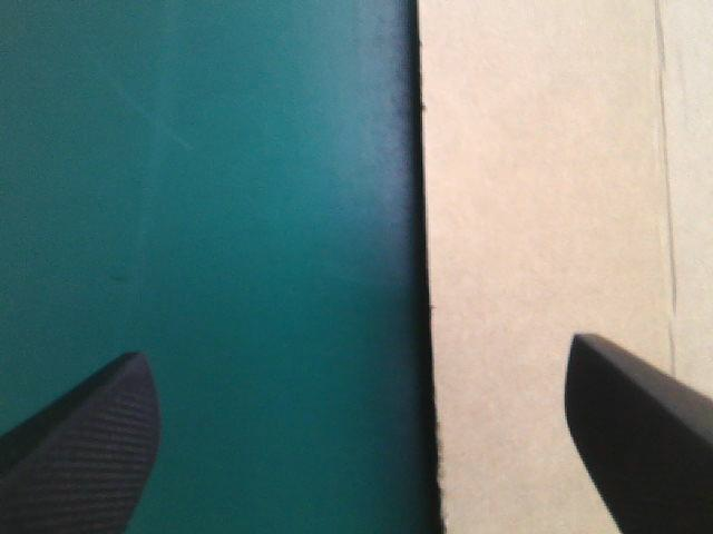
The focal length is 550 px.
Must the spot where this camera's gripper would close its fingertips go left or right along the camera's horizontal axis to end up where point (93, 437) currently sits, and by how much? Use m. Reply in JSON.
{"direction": "left", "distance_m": 0.045}

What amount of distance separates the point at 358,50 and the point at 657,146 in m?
0.12

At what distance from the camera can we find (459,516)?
21.9 cm

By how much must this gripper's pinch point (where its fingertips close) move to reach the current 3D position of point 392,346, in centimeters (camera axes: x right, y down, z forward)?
(1.5, 1.1, 9.9)

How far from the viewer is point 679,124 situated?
0.696ft

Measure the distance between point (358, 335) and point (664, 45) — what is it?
0.533 ft

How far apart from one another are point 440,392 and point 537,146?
0.10m

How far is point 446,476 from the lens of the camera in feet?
0.72

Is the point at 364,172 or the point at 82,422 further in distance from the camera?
the point at 364,172

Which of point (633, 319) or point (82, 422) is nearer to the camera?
point (82, 422)

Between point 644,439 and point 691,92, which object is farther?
point 691,92

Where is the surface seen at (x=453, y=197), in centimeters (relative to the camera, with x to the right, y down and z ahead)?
(4.0, -1.7, 21.6)

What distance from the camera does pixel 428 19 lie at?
0.22 m

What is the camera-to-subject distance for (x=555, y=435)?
0.710 ft

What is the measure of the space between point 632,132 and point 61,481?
0.21 meters

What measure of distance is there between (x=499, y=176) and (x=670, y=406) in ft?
0.46

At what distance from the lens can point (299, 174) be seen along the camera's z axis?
220 millimetres

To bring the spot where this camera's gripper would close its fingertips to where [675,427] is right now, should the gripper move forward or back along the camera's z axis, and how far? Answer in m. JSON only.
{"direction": "back", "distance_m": 0.037}

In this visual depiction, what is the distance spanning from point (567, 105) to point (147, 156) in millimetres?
167

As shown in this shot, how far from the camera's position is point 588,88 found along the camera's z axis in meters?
0.21

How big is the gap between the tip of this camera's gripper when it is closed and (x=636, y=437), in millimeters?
53

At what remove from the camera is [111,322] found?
22.4 centimetres

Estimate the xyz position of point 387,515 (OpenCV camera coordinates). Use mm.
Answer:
(14, 110, 220)

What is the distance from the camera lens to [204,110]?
0.22m

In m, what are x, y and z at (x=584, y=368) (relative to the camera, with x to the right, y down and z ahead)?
(0.046, 0.026, 0.110)
